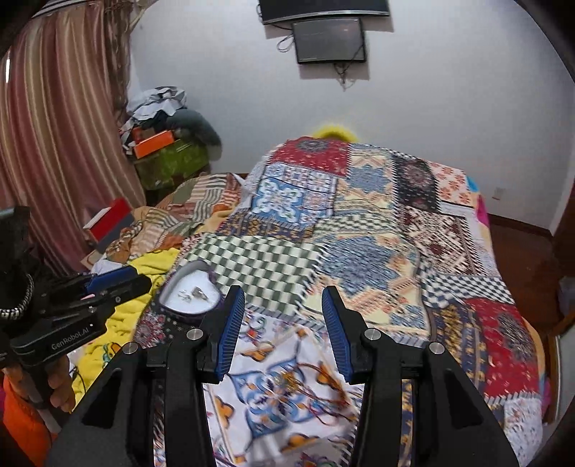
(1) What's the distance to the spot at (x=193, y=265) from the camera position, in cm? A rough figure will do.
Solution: approximately 33 cm
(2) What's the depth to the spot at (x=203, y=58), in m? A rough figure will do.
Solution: approximately 1.12 m
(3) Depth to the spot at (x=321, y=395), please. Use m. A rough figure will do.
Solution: approximately 0.20 m
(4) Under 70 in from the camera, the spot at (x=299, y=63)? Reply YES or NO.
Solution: YES
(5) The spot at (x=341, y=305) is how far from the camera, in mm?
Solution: approximately 97 mm
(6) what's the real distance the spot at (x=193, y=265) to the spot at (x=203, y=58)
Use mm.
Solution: approximately 1580 mm
